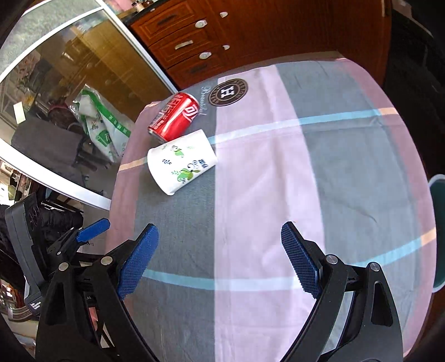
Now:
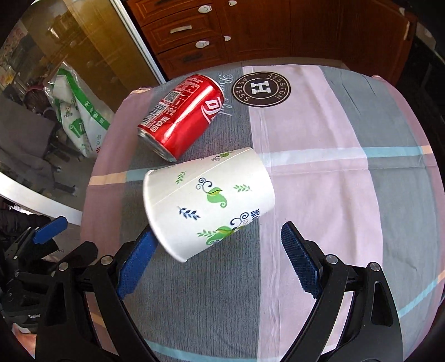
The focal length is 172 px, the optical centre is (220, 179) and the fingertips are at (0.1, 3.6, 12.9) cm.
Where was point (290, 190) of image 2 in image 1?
[235, 154]
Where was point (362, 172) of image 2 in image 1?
[295, 136]
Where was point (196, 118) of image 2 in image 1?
[181, 119]
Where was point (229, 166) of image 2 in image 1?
[186, 139]
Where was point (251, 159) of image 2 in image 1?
[197, 134]
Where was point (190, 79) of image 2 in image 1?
[175, 96]
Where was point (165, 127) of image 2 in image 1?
[162, 126]
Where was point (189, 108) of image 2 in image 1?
[175, 114]
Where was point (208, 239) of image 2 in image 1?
[178, 176]
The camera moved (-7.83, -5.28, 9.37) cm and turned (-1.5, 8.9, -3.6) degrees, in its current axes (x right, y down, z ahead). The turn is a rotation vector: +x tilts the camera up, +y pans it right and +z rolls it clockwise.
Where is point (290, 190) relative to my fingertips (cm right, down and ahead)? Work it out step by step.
Match in image 1: (235, 154)
Lens distortion: small
Without the rotation = (235, 154) rotated by (1.5, -8.9, 3.6) degrees = (210, 150)
Shift in x = 210 - 290 = -80 px
Pixels from centre = 210 - 220 = -10 px
Depth = (focal length · move right - pixels from centre · move ahead) / shift = (172 · (-7.83) - (-10) · 9.37) / (-80) = (-1346.76 - (-93.7)) / (-80) = -1253.06 / (-80) = 15.7 cm
Right of the camera ≈ 6.9 cm
Down from the camera ≈ 1.1 cm
Offset = (right, down, depth) - fingertips = (6.9, 1.1, 15.7) - (0.1, 3.6, 12.9) = (6.8, -2.5, 2.8) cm
Between the fingers? no
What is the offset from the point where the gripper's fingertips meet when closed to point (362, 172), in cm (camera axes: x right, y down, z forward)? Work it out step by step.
Match in image 1: (295, 136)
Lens distortion: too large to triangulate
Depth ≈ 13.6 cm
Right of the camera ≈ 15.2 cm
Down from the camera ≈ -0.8 cm
Offset = (right, down, depth) - fingertips = (15.2, -0.8, 13.6) - (0.1, 3.6, 12.9) = (15.1, -4.4, 0.7) cm
Between the fingers? no
